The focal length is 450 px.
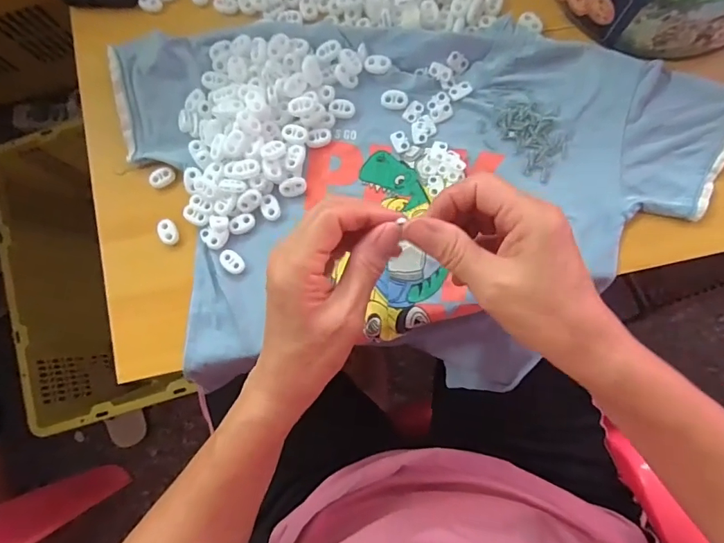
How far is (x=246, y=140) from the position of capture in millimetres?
367

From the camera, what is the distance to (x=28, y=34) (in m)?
0.819

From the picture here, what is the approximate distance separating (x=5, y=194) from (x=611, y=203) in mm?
848

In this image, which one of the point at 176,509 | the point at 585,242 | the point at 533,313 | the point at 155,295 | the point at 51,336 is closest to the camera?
the point at 533,313

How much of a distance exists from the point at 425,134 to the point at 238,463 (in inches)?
11.14

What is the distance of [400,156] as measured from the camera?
380 millimetres

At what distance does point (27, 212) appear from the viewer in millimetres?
733

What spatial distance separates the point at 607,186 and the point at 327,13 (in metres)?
0.280

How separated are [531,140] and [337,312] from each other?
0.225m

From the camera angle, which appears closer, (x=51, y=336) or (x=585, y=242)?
(x=585, y=242)

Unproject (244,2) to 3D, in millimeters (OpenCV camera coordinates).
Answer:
(-105, -239, 402)

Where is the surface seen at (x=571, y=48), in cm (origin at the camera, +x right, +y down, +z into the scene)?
(17.2, -18.3, 37.1)

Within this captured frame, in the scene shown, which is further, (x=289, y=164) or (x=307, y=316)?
(x=289, y=164)

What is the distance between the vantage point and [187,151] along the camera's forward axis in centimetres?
38.7

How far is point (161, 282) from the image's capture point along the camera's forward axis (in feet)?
1.285

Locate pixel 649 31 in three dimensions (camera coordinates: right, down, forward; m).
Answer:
(0.215, -0.180, 0.340)

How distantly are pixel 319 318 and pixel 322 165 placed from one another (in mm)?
170

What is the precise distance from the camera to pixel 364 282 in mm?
267

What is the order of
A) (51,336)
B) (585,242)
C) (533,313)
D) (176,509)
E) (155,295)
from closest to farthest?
(533,313)
(176,509)
(585,242)
(155,295)
(51,336)

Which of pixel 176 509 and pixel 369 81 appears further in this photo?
pixel 369 81

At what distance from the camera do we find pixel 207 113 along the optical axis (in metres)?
0.387

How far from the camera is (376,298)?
364 mm

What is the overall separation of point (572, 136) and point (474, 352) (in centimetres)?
20.4
